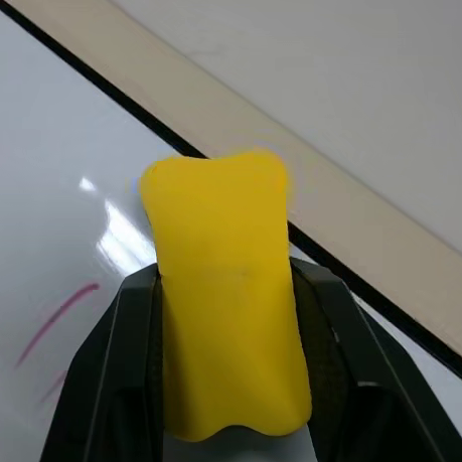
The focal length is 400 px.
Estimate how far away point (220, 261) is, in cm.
8.8
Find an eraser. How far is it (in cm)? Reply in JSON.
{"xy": [224, 303], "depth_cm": 8.6}
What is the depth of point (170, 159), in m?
0.098
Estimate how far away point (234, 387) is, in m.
0.082
